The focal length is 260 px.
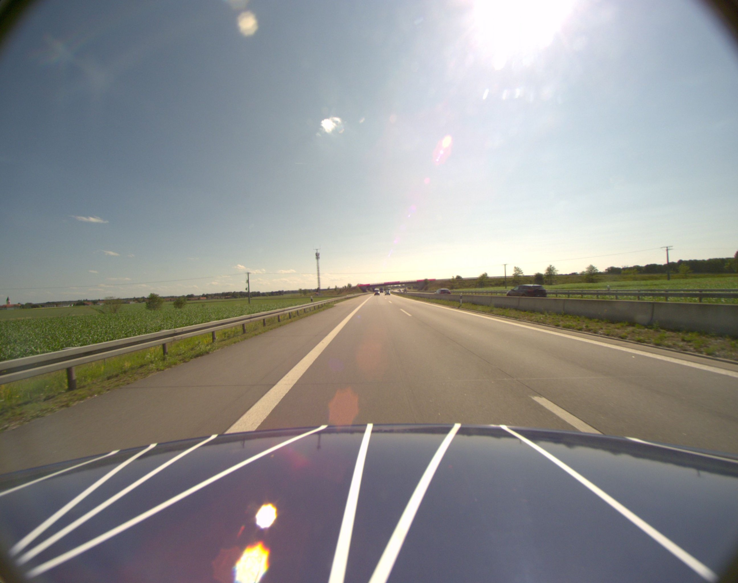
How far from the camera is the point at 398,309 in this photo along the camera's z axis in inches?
844

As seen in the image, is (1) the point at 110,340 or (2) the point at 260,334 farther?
(1) the point at 110,340

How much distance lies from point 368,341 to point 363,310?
12.8 meters

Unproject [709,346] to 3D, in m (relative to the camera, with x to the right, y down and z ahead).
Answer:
(7.67, 1.18, 5.87)

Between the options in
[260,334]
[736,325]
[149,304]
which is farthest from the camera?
[149,304]

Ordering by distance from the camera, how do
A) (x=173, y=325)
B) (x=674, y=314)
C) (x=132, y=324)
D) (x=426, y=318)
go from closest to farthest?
(x=674, y=314), (x=426, y=318), (x=173, y=325), (x=132, y=324)

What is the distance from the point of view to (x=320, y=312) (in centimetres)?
2093

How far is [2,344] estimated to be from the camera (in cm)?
2179

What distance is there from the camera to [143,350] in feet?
18.3

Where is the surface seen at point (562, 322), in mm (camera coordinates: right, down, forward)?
(7656, 1102, 10331)

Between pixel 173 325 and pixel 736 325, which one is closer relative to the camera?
pixel 736 325

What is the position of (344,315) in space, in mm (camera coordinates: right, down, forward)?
(-1829, 1461, 18231)

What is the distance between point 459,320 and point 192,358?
11.5 metres

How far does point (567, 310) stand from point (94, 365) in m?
14.7

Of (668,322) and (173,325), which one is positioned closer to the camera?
(668,322)

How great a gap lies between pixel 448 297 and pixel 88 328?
41.0m

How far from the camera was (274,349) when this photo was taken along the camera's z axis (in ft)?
25.5

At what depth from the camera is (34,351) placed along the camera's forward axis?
1620 cm

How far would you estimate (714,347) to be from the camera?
5.87m

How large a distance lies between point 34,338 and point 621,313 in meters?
42.0

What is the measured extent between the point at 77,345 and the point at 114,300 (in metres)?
71.7

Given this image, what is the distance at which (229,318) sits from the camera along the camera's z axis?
123 feet

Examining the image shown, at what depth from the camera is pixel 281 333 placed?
10766mm
